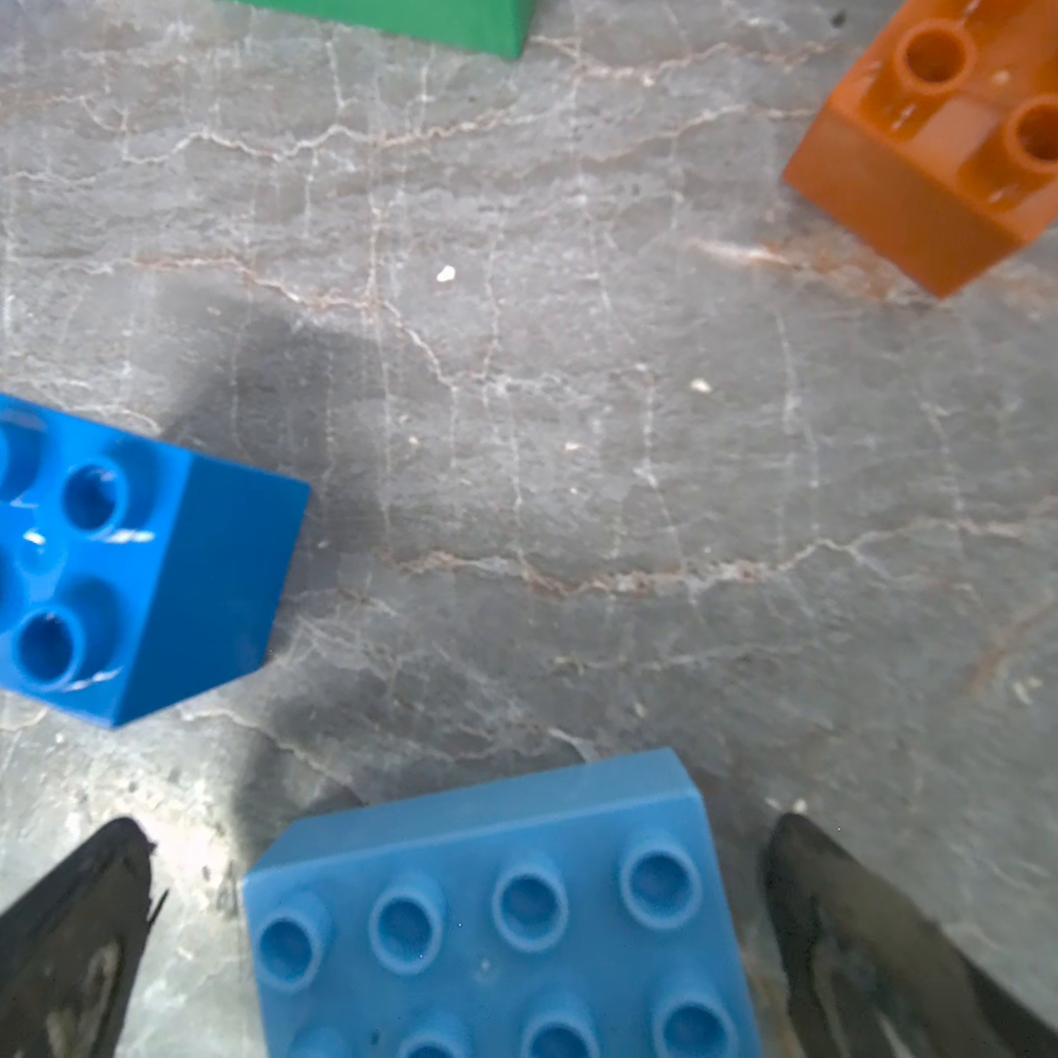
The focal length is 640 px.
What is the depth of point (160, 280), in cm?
12.2
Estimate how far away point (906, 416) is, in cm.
10.1
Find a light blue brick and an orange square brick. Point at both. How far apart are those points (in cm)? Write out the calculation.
Light blue brick: pixel (505, 920), depth ~ 8.0 cm
Orange square brick: pixel (1017, 64), depth ~ 8.6 cm
Offset across the image ~ 12.4 cm
Depth offset = 8.6 - 8.0 = 0.6 cm
Distance = sqrt(offset across the image**2 + depth offset**2) = sqrt(12.4**2 + 0.6**2) = 12.4 cm
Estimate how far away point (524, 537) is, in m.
0.107
